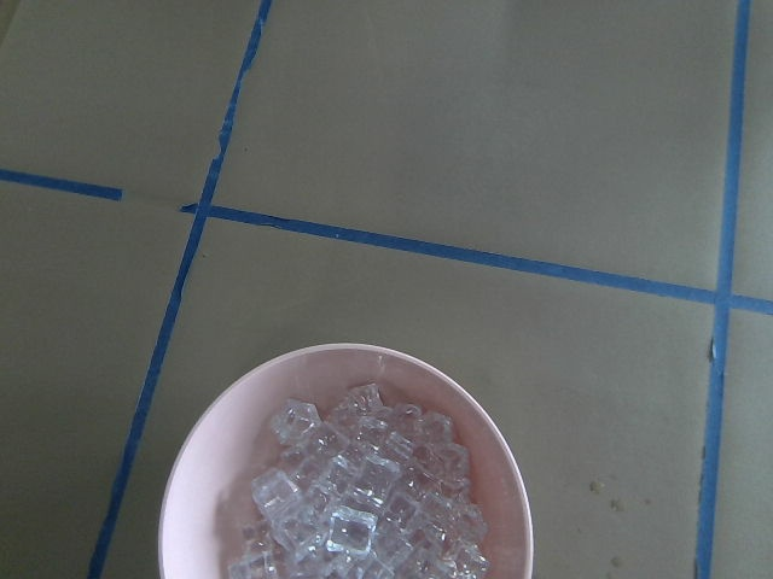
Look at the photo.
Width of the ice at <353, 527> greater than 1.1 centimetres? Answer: Yes.
